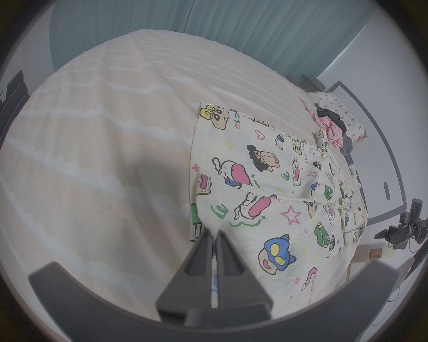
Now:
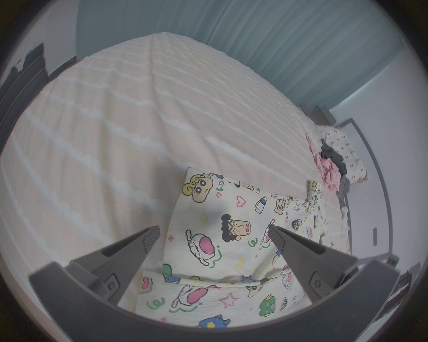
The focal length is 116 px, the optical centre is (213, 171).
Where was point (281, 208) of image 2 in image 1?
[299, 148]
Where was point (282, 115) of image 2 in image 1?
[273, 81]
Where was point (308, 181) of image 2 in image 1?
[313, 133]
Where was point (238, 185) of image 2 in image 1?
[253, 120]
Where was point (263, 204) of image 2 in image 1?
[282, 142]
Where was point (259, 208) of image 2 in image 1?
[279, 144]
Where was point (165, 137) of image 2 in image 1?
[170, 86]
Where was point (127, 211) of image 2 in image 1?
[137, 144]
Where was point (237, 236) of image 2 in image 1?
[269, 166]
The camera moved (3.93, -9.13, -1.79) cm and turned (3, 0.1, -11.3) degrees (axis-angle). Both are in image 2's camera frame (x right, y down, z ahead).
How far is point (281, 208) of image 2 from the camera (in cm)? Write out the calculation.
In image 1: (299, 148)
Lens distortion: too large to triangulate
Estimated depth ≈ 25.2 cm
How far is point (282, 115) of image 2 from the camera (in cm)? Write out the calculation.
In image 1: (273, 81)
Lens distortion: too large to triangulate
Estimated depth ≈ 52.5 cm
